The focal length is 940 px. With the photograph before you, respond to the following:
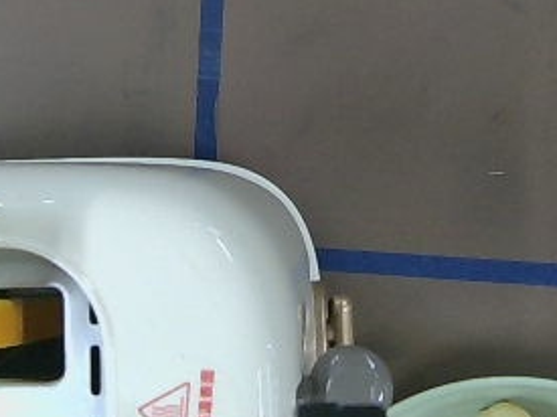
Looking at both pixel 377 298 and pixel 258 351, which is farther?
pixel 377 298

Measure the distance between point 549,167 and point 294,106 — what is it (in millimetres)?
114

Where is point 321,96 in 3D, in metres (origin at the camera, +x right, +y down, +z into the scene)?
(0.019, -0.049, 0.410)

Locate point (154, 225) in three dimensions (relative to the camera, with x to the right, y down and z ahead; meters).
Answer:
(-0.034, 0.005, 0.257)

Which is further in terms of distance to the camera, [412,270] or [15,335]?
[412,270]

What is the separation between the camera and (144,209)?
10.17 inches

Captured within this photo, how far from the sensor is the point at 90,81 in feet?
1.363

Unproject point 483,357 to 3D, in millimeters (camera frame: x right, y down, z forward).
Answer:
(90, 65, 419)

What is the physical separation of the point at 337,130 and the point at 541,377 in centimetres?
14.0

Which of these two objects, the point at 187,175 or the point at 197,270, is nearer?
the point at 197,270

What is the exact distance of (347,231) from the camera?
0.416m

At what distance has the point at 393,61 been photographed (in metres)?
0.406

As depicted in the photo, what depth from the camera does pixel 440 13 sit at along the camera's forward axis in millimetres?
402

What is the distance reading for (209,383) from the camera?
0.834 ft

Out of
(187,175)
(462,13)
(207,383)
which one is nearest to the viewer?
(207,383)

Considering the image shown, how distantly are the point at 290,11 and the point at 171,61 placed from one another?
58 millimetres

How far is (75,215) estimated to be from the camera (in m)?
0.257

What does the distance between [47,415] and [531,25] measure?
0.259 meters

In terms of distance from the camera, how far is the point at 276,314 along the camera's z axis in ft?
0.857

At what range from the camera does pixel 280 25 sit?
407 mm

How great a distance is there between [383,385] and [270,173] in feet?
0.509

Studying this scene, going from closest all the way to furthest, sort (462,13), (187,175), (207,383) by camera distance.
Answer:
1. (207,383)
2. (187,175)
3. (462,13)
